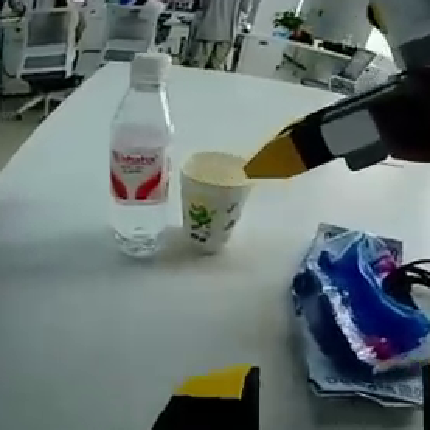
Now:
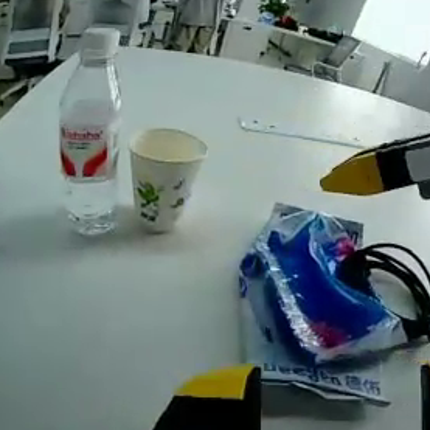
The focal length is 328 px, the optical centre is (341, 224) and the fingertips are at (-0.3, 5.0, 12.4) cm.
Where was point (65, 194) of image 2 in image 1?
[113, 215]
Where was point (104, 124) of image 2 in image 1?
[159, 149]
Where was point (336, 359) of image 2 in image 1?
[390, 370]
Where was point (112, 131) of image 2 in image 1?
[166, 155]
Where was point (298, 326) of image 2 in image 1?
[354, 340]
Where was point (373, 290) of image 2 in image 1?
[416, 304]
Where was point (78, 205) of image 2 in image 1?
[127, 227]
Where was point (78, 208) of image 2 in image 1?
[127, 229]
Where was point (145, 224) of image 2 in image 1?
[195, 245]
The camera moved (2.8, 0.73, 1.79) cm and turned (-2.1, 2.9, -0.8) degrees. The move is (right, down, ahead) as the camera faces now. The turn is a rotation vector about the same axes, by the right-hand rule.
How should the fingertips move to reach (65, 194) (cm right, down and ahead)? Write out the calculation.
Same point in image 1: (113, 215)
Lens distortion: too large to triangulate
Estimated depth: about 20.4 cm
Right of the camera: about -23.5 cm
Down from the camera: about -2.5 cm
From the fingertips = (right, down, depth) - fingertips = (-23.5, -2.5, 20.4) - (-0.3, 5.0, 12.4) = (-23.2, -7.5, 8.0) cm
Between the fingers? no
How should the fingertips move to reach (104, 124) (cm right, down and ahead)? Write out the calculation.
Same point in image 1: (159, 149)
Lens distortion: too large to triangulate
Estimated depth: about 18.6 cm
Right of the camera: about -17.4 cm
Down from the camera: about -7.3 cm
From the fingertips = (right, down, depth) - fingertips = (-17.4, -7.3, 18.6) - (-0.3, 5.0, 12.4) = (-17.1, -12.3, 6.2) cm
Between the fingers? no
